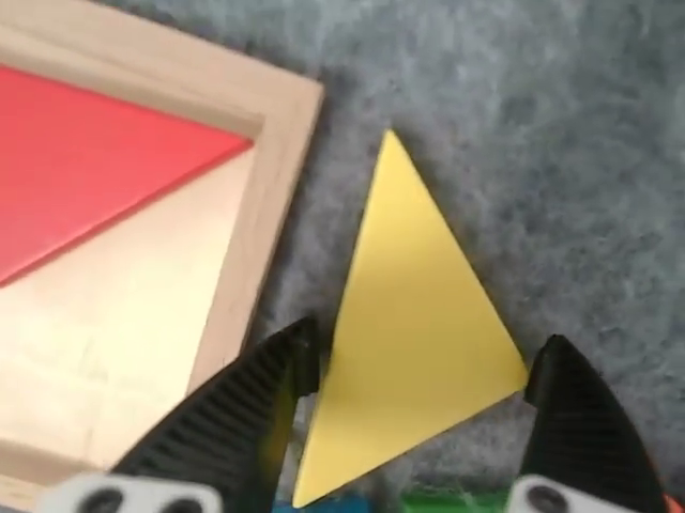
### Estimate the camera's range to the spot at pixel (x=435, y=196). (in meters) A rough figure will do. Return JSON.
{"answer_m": 0.11}

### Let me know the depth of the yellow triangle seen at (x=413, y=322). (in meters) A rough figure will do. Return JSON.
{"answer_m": 0.12}

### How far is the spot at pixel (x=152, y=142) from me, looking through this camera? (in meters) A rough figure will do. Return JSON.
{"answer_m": 0.10}

